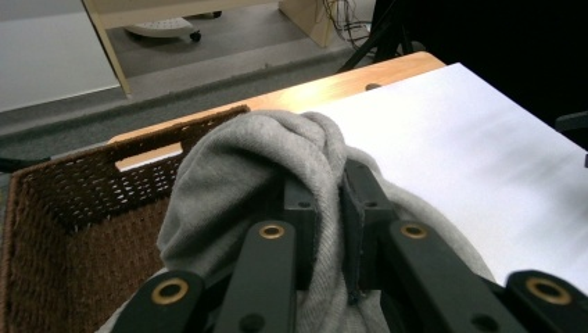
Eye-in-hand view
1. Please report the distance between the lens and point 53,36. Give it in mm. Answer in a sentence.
From where the picture was taken, point 53,36 is about 1135 mm away.
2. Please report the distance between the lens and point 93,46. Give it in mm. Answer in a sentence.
From where the picture was taken, point 93,46 is about 1227 mm away.
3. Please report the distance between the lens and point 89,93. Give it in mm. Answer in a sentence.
From where the picture was taken, point 89,93 is about 1402 mm away.
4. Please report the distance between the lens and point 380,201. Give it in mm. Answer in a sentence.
From where the picture was taken, point 380,201 is about 80 mm away.
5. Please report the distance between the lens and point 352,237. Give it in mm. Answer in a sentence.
From where the picture was taken, point 352,237 is about 82 mm away.
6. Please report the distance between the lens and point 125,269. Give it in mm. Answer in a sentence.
From where the picture was taken, point 125,269 is about 360 mm away.
